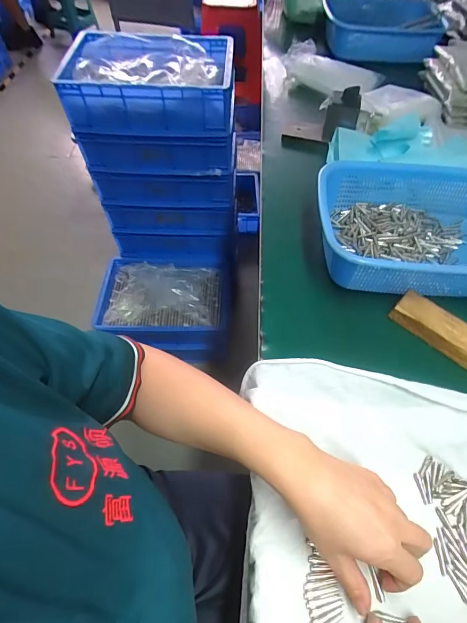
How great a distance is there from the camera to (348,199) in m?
0.568

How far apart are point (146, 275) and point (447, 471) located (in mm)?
1075

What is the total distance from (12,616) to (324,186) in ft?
1.847

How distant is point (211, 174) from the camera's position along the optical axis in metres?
1.062

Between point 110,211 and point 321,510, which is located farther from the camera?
point 110,211

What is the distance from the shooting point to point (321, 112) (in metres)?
0.718

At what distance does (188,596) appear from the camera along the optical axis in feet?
0.718

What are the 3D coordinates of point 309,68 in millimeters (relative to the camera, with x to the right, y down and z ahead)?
(163, -501, 808)

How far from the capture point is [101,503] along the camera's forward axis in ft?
0.677

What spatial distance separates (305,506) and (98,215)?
1952 mm

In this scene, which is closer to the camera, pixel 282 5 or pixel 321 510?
pixel 321 510

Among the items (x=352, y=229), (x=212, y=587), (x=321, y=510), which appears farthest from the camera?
(x=352, y=229)

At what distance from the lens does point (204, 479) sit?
0.457m

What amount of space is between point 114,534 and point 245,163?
1.799 metres

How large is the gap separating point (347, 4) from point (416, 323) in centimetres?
88.3

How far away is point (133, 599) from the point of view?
19.3 cm

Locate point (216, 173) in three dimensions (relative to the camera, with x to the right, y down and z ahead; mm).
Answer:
(-39, -375, 1061)

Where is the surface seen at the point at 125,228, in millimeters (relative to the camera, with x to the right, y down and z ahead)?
(-336, -254, 1224)

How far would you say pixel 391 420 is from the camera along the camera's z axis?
0.360m

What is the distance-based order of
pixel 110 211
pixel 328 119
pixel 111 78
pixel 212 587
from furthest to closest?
1. pixel 110 211
2. pixel 111 78
3. pixel 328 119
4. pixel 212 587

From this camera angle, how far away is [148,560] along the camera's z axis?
20.8 cm

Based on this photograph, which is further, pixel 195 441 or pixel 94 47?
pixel 94 47

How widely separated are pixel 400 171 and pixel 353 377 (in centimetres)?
32.4
